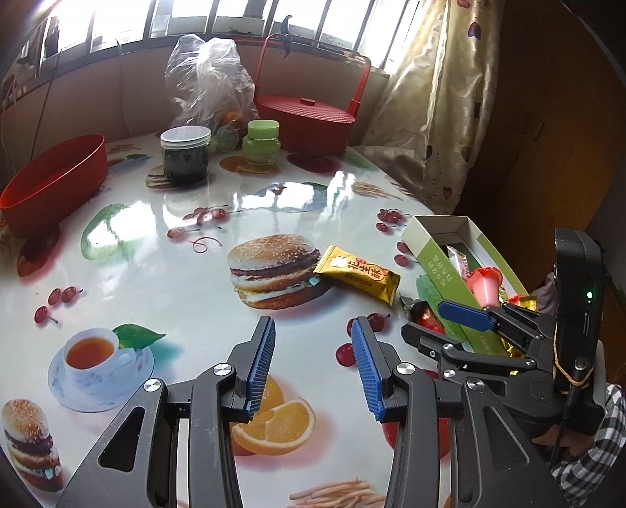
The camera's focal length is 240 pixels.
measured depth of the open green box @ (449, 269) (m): 0.228
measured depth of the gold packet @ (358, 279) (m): 0.213
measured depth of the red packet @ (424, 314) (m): 0.197
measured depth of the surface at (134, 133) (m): 0.358
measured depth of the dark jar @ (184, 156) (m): 0.255
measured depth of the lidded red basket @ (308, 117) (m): 0.361
